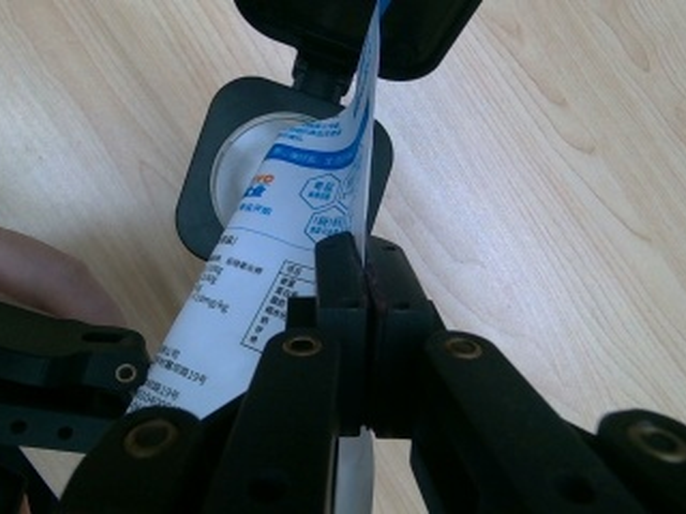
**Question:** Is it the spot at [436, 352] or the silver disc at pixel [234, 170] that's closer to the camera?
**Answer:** Should be the spot at [436, 352].

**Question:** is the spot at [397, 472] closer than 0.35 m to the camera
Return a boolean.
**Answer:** True

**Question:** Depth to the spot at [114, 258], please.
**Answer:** Somewhere near 244 mm.

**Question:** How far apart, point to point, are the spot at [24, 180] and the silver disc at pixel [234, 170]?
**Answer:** Around 140 mm, point to point.

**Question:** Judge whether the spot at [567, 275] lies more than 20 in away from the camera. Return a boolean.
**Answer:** False

